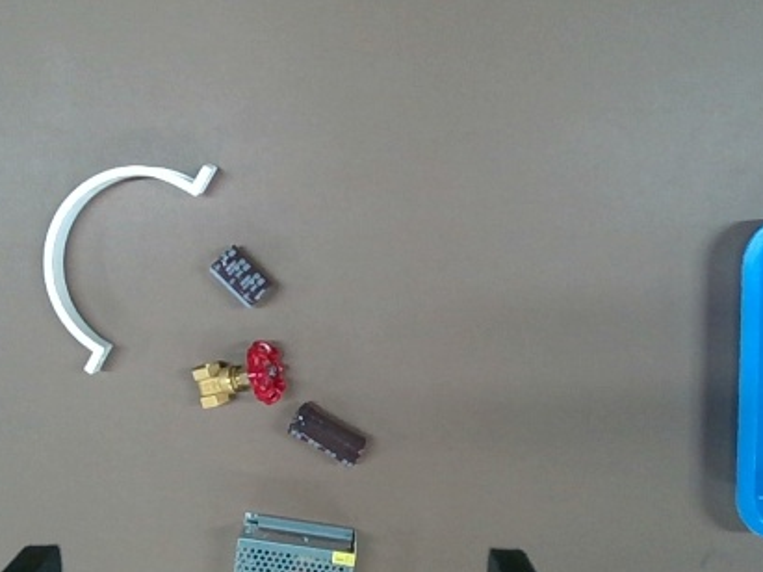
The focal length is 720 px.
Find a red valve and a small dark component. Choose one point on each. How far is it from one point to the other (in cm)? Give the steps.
Red valve: pixel (266, 372), depth ≈ 57.2 cm
Small dark component: pixel (310, 428), depth ≈ 59.7 cm
Offset in the image plane ≈ 5.9 cm
Depth offset = 59.7 - 57.2 = 2.5 cm
Total distance = sqrt(offset in the image plane^2 + depth offset^2) = sqrt(5.9^2 + 2.5^2) = 6.4 cm
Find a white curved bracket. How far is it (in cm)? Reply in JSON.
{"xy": [64, 220], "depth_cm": 58.8}
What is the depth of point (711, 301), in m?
0.593
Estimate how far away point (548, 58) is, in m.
0.574
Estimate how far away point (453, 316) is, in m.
0.603
